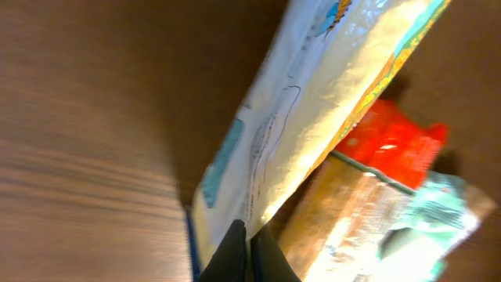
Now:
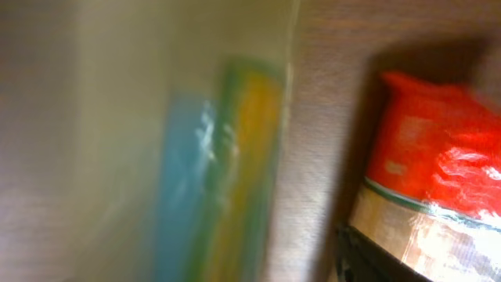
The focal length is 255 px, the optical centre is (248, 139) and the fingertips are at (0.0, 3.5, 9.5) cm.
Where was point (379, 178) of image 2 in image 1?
[342, 149]
